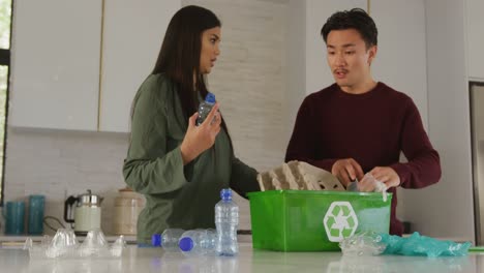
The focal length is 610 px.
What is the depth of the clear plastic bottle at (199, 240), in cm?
122.1
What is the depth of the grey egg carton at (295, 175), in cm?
151.9
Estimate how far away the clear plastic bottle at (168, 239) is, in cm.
139.1
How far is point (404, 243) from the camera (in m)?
1.235
